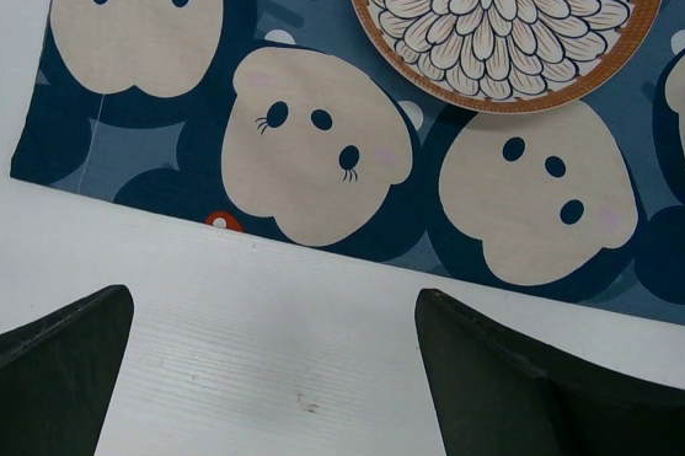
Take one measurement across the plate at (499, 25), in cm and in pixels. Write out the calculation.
Physical span ≈ 18.2 cm
Edges: (363, 25), (651, 25)
Span in the image = 651 - 363 = 288 px
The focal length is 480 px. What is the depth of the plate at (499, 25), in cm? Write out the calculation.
Depth = focal length × physical span / span in the image = 480 × 18.2 / 288 = 30.3 cm
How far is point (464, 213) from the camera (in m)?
0.331
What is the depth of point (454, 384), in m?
0.115
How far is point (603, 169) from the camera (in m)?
0.333
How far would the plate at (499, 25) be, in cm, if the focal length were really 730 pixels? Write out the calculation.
Depth = focal length × physical span / span in the image = 730 × 18.2 / 288 = 46.1 cm
